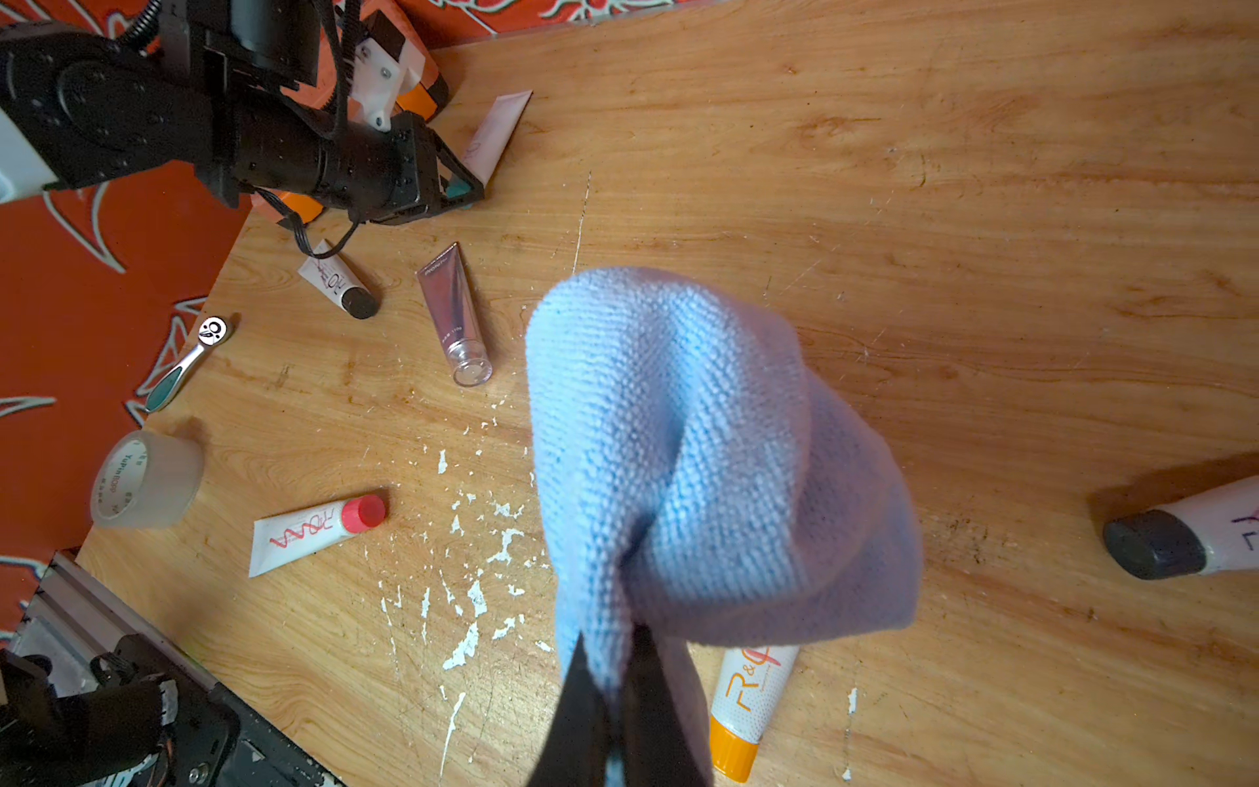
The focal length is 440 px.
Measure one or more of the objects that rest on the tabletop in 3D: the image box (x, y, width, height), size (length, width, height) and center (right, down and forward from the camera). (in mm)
white tube red cap: [342, 494, 45, 41], [29, 21, 30], [-222, 97, 374] mm
purple tube clear cap: [446, 339, 47, 48], [35, 34, 25], [-141, -24, 390] mm

